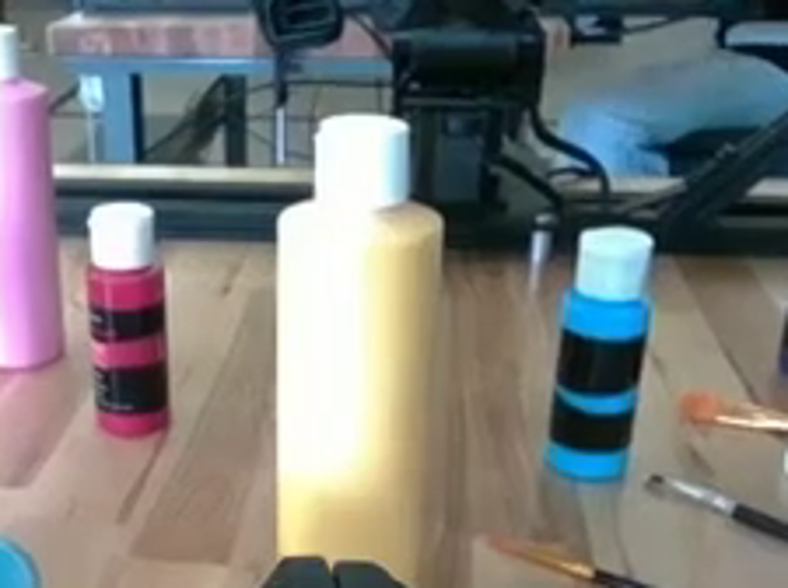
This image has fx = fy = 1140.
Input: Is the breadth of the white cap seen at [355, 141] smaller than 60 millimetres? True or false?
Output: true
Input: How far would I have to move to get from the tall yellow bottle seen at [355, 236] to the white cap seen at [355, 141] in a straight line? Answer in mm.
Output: approx. 27 millimetres
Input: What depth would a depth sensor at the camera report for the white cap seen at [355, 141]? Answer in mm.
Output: approx. 325 millimetres
